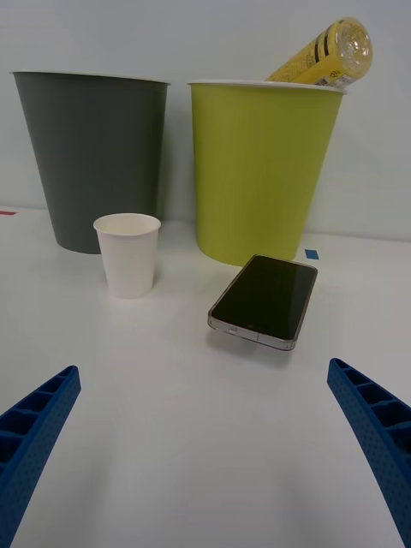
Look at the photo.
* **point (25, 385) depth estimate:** 10.4 inches
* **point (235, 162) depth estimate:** 16.2 inches
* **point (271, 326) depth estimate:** 11.4 inches
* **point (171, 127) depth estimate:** 21.8 inches
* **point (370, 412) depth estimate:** 4.2 inches
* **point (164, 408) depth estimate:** 10.0 inches
